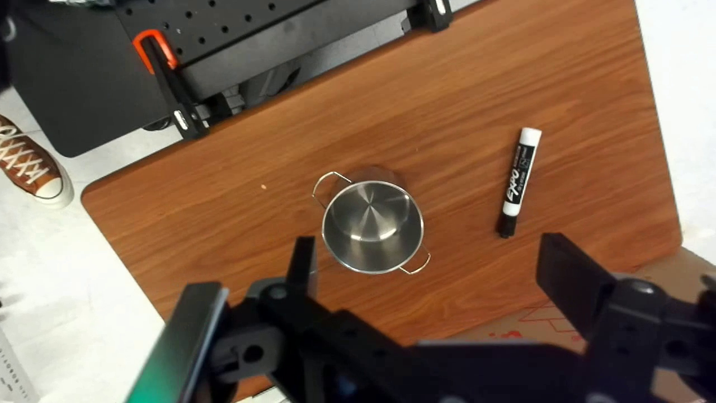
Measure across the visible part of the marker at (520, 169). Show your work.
Real span ≈ 12.3 cm
Opposite edges: (502, 237), (532, 128)
Apparent span = √((532 - 502)² + (237 - 128)²) = 113 px
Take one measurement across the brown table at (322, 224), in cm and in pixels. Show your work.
Real span ≈ 59.8 cm
Opposite edges: (144, 292), (653, 99)
Apparent span = √((653 - 144)² + (292 - 99)²) = 544 px
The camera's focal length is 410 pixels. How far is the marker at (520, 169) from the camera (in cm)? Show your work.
Depth = focal length × real span / apparent span = 410 × 12.3 / 113 = 44.6 cm
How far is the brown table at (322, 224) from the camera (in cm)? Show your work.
Depth = focal length × real span / apparent span = 410 × 59.8 / 544 = 45.1 cm
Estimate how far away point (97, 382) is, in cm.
148.8
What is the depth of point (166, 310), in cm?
49.3
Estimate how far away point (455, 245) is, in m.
0.48
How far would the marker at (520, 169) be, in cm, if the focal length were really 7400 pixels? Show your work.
Depth = focal length × real span / apparent span = 7400 × 12.3 / 113 = 805.5 cm
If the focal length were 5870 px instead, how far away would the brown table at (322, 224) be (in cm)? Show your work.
Depth = focal length × real span / apparent span = 5870 × 59.8 / 544 = 645.3 cm
